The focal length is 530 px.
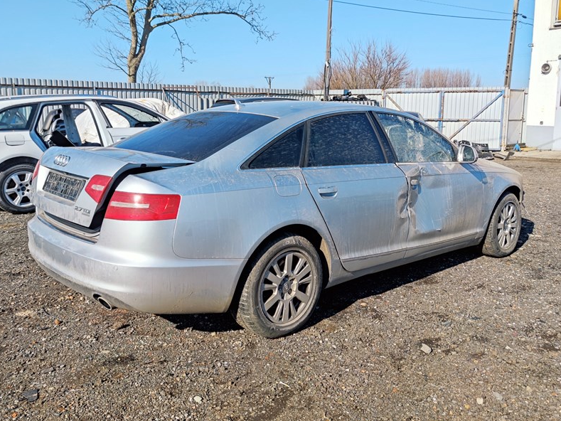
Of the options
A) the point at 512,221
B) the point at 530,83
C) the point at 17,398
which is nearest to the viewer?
the point at 17,398

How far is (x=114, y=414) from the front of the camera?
2794mm

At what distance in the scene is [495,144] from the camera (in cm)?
1897

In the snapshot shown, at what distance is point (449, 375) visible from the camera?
3139mm

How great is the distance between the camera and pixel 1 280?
475cm

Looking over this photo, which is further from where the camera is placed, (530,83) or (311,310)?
(530,83)

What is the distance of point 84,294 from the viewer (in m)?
3.27

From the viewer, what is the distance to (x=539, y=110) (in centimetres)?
1829

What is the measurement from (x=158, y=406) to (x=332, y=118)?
2.36m

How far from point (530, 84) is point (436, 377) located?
1795 centimetres

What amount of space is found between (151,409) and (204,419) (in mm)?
299

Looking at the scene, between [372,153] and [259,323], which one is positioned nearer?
[259,323]

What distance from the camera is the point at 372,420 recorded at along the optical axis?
273 centimetres

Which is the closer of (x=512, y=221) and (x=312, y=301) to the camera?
(x=312, y=301)

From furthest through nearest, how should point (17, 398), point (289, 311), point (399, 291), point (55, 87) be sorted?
1. point (55, 87)
2. point (399, 291)
3. point (289, 311)
4. point (17, 398)

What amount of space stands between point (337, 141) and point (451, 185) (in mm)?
1285

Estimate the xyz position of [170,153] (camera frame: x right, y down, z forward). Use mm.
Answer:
(-756, -395, 3606)

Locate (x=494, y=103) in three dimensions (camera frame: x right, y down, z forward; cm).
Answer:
(789, -395, 1909)

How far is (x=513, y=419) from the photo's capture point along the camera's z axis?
273 centimetres

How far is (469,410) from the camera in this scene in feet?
9.22

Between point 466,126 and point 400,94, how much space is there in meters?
3.08

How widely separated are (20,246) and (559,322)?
532cm

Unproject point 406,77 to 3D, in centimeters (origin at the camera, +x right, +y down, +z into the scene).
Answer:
(928, -983, 3821)
